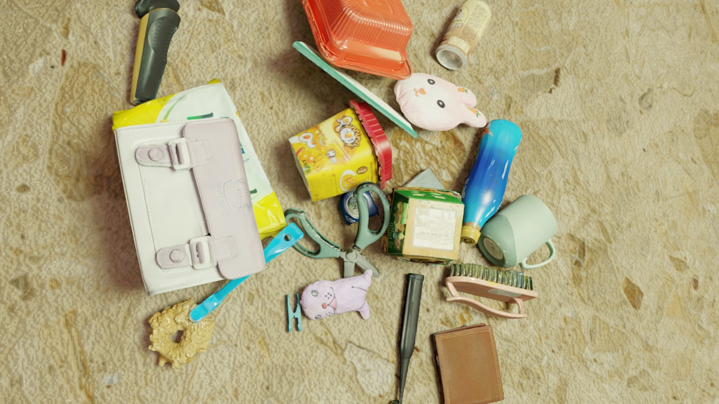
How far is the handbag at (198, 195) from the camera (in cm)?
62.4
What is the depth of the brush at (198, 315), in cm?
68.8
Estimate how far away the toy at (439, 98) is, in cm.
84.2
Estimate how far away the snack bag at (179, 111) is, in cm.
70.7
